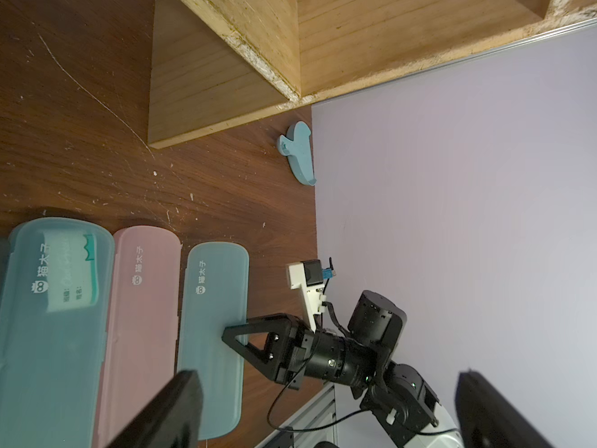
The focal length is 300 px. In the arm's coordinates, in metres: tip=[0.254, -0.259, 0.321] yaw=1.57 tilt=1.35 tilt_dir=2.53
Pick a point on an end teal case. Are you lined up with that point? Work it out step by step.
End teal case: pixel (40, 387)
Going straight down, the gripper lands: left of the image
Offset right in the image: about 0.072 m
Offset up in the image: about -0.012 m
Image right, in the arm's axes = (cos(yaw), sin(yaw)) = (cos(1.57), sin(1.57)) = (0.001, 1.000)
Image up, in the arm's axes = (-sin(yaw), cos(yaw)) = (-1.000, 0.001)
Move = offset right * image right + offset up * image up = 0.072 * (0.001, 1.000) + (-0.012) * (-1.000, 0.001) = (0.012, 0.072) m
New position = tip + move = (0.254, -0.259) + (0.012, 0.072) = (0.266, -0.187) m
Distance to move = sqrt(0.012^2 + 0.072^2) = 0.073 m
Lined up (within 0.02 m)? 0.073 >= 0.02, so no
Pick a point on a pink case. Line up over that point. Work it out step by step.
Pink case: pixel (145, 288)
Going straight down, the gripper lands: left of the image
Offset right in the image: about 0.138 m
Offset up in the image: about 0.075 m
Image right, in the arm's axes = (cos(yaw), sin(yaw)) = (cos(1.57), sin(1.57)) = (0.001, 1.000)
Image up, in the arm's axes = (-sin(yaw), cos(yaw)) = (-1.000, 0.001)
Move = offset right * image right + offset up * image up = 0.138 * (0.001, 1.000) + 0.075 * (-1.000, 0.001) = (-0.075, 0.138) m
New position = tip + move = (0.254, -0.259) + (-0.075, 0.138) = (0.179, -0.121) m
Distance to move = sqrt((-0.075)^2 + 0.138^2) = 0.157 m
Lined up before moving (within 0.02 m)? 0.157 >= 0.02, so no
